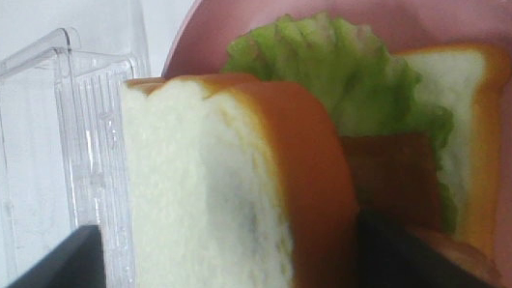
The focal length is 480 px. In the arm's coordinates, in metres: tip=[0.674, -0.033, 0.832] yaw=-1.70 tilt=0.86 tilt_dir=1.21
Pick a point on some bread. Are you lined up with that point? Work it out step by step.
Bread: pixel (243, 203)
Spot straight below the gripper: (223, 251)
Offset right in the image ~ 0.007 m
Offset up in the image ~ 0.014 m
Image right, in the arm's axes = (cos(yaw), sin(yaw)) = (cos(-1.70), sin(-1.70)) = (-0.129, -0.992)
Image up, in the arm's axes = (-sin(yaw), cos(yaw)) = (0.992, -0.129)
Move = offset right * image right + offset up * image up = 0.007 * (-0.129, -0.992) + 0.014 * (0.992, -0.129) = (0.013, -0.009) m
New position = tip + move = (0.674, -0.033) + (0.013, -0.009) = (0.687, -0.042) m
Length of the move = sqrt(0.013**2 + (-0.009)**2) = 0.016 m
Lined up (within 0.02 m)? 0.016 < 0.02, so yes
